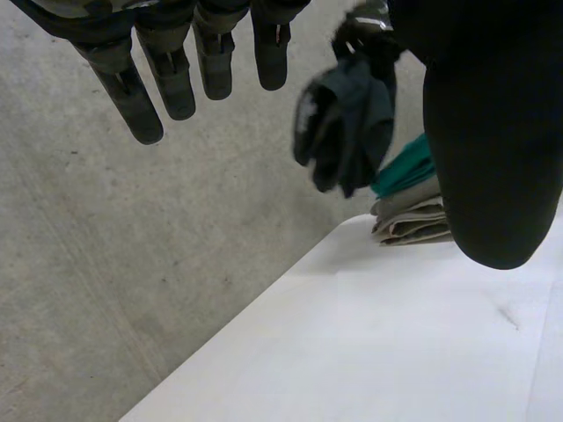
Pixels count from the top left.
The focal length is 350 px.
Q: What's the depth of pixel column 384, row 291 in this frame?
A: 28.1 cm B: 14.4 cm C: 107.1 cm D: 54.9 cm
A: D: 54.9 cm
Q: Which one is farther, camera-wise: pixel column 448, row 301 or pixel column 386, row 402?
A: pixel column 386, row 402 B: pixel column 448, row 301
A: B: pixel column 448, row 301
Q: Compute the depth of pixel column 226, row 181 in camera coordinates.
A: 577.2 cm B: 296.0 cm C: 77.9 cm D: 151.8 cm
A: C: 77.9 cm
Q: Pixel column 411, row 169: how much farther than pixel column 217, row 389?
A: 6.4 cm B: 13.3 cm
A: B: 13.3 cm
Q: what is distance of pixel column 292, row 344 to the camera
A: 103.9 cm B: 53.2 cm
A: B: 53.2 cm
